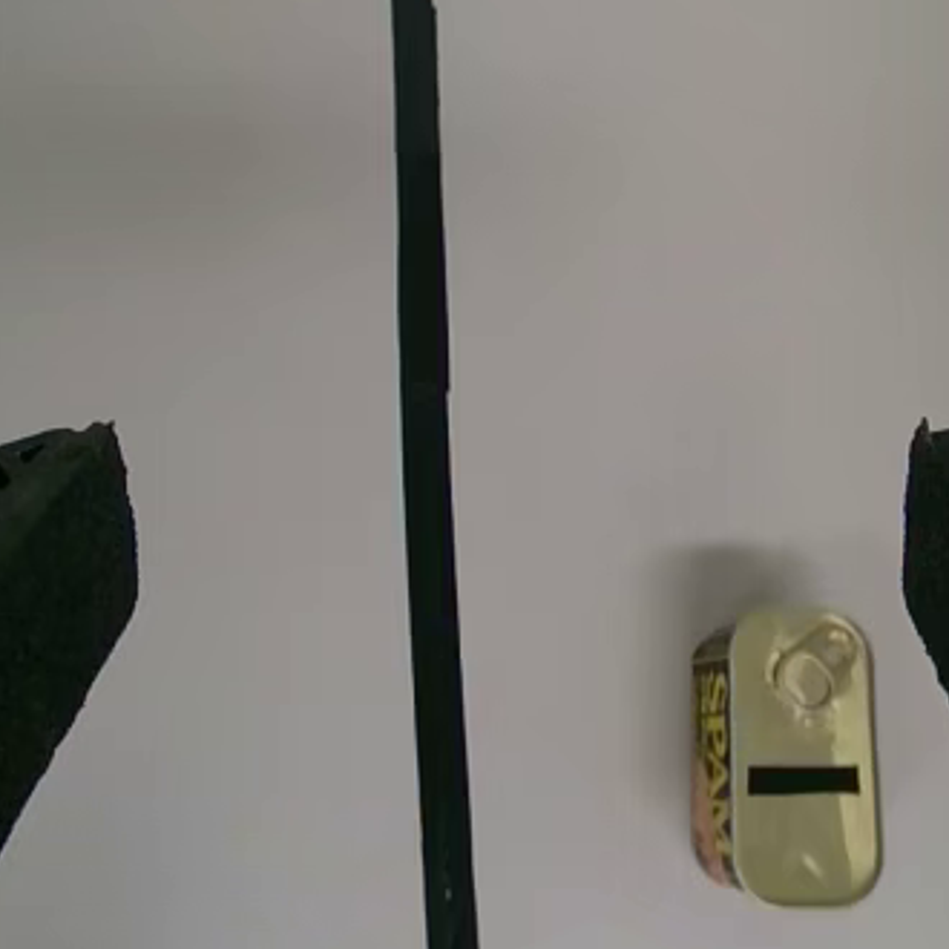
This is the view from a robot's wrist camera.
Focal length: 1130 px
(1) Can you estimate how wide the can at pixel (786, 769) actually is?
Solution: In reality, the can at pixel (786, 769) is 6.5 centimeters wide.
